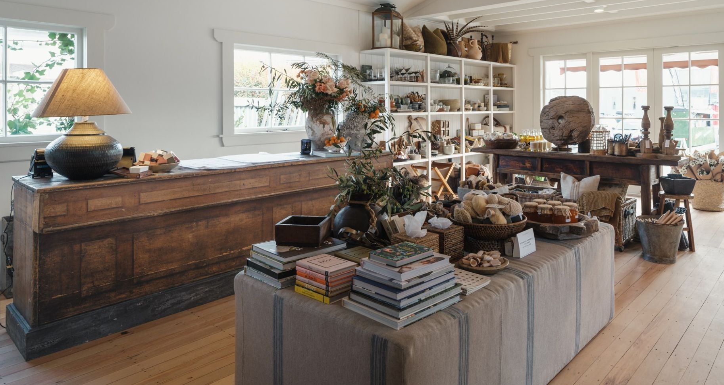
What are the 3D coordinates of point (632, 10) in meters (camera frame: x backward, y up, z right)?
(-6.79, 2.49, 3.71)

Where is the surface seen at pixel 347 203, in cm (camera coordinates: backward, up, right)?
(-246, -5, -7)

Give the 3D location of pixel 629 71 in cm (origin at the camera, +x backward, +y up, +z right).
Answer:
(-750, 183, 405)

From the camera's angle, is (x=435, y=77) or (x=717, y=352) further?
(x=435, y=77)

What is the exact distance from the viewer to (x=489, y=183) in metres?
3.50

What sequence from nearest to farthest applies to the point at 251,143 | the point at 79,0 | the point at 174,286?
the point at 174,286
the point at 79,0
the point at 251,143

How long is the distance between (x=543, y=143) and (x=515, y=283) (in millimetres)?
3470

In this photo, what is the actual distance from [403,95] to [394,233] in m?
5.01

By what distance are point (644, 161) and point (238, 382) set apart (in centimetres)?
395

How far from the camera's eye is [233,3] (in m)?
5.06

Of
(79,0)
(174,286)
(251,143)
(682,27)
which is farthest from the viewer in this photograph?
(682,27)

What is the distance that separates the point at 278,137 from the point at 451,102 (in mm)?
3054

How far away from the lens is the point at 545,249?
100 inches

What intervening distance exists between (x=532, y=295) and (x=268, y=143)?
3.93 metres

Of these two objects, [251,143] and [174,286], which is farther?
[251,143]

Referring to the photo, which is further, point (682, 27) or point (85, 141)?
point (682, 27)

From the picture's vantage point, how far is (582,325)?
8.94 ft

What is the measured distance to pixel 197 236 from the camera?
11.4 ft

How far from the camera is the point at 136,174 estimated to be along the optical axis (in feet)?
10.1

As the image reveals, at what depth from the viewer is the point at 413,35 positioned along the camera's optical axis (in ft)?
21.6

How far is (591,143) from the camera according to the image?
4.82 meters

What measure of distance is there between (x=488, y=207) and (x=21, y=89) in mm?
3746

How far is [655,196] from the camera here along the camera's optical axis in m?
4.92
